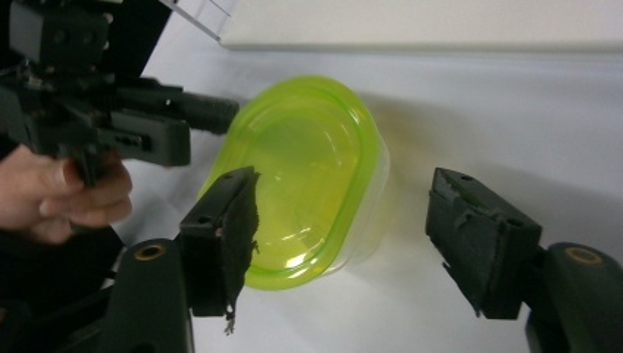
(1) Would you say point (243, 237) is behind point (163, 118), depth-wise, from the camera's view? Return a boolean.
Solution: false
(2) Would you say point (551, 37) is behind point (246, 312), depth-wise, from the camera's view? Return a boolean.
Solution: false
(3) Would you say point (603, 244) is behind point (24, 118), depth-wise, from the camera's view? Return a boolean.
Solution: false
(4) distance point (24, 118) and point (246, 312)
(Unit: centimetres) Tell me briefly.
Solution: The Euclidean distance from point (24, 118) to point (246, 312) measures 16.9 centimetres.
